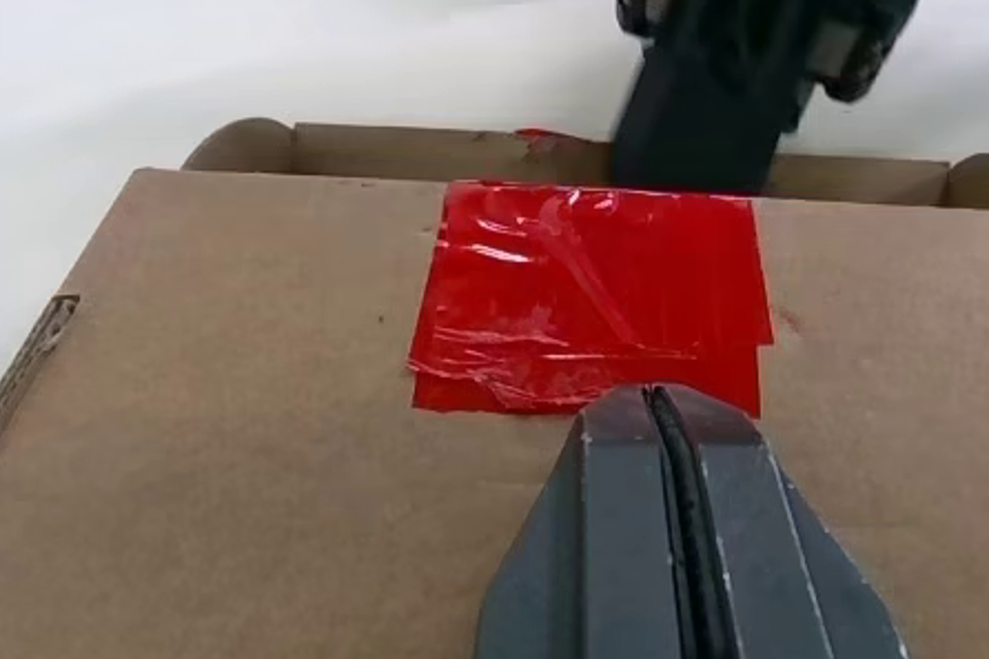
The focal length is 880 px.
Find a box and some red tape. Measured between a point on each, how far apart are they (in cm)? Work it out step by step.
Box: at (189, 575), depth ≈ 9.3 cm
Red tape: at (564, 293), depth ≈ 11.6 cm
Difference across the image ≈ 5.1 cm
Depth difference = 11.6 - 9.3 = 2.3 cm
Total distance = sqrt(difference across the image^2 + depth difference^2) = sqrt(5.1^2 + 2.3^2) = 5.6 cm
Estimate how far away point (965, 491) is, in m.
0.100
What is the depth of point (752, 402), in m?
0.107
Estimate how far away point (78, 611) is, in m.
0.091
